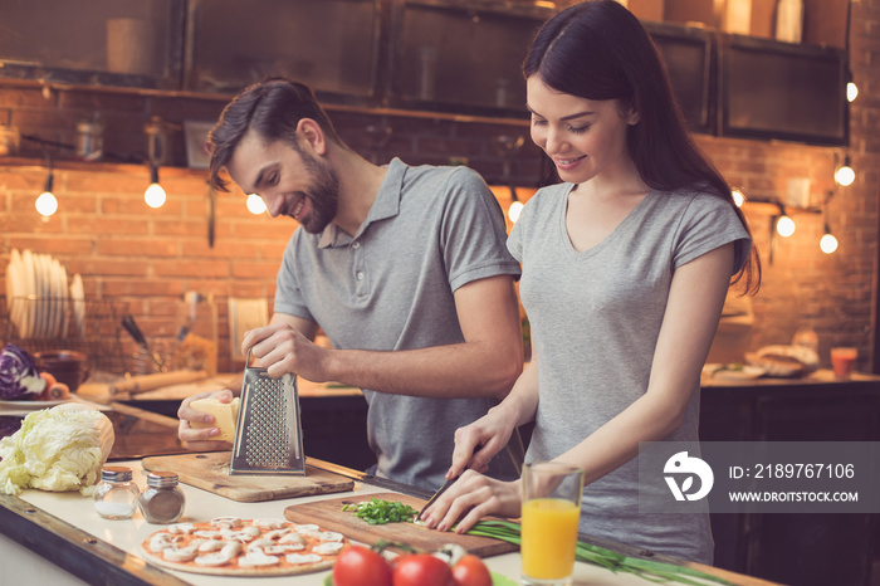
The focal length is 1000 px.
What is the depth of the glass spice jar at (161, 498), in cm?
145.1
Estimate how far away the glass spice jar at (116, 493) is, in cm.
150.1
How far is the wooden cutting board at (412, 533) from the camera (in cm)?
139.0
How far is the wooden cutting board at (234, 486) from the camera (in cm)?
173.6
